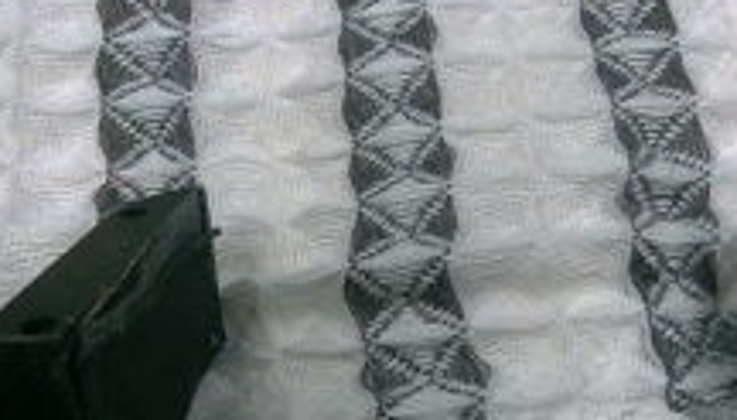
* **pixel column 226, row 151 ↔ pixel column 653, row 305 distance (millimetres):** 63
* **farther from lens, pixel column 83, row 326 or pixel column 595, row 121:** pixel column 595, row 121
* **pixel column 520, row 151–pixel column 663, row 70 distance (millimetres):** 26
